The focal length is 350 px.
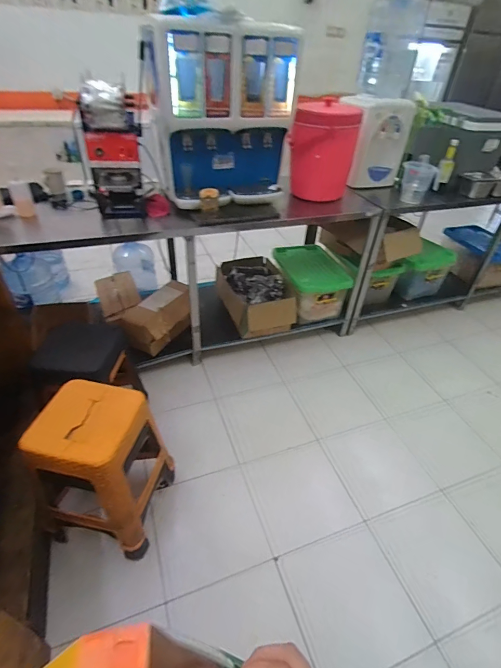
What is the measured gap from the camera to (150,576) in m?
1.312

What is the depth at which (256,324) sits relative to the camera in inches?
80.54

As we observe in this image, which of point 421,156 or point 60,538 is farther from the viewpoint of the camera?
point 421,156

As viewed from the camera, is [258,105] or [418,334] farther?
[418,334]

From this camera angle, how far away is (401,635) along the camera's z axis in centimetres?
121.6

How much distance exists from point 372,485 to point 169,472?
915 millimetres

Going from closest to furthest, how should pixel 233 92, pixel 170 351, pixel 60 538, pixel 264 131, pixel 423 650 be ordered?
pixel 423 650, pixel 60 538, pixel 233 92, pixel 264 131, pixel 170 351

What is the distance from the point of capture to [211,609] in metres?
1.252

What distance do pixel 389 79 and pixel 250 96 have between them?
0.866 metres

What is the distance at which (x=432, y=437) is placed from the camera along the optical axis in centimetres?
171.8

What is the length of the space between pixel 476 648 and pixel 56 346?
6.403 ft

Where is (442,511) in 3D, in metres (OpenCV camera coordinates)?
(0.827, 0.764, 1.524)

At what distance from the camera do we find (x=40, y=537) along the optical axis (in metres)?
1.255

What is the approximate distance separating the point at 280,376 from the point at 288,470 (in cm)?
59.7

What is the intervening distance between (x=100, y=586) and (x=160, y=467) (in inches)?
18.81

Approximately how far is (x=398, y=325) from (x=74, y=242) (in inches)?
80.31

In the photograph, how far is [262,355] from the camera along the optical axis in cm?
218.4

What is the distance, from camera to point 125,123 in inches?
56.74

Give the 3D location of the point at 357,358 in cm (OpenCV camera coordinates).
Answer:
(70.1, 15.8, 231.3)

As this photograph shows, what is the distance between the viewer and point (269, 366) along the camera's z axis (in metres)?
2.145

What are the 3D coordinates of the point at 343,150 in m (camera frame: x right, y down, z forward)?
(0.491, -0.963, 1.862)

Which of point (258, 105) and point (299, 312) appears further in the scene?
point (299, 312)

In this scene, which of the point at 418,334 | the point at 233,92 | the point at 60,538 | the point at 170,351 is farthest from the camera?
the point at 418,334
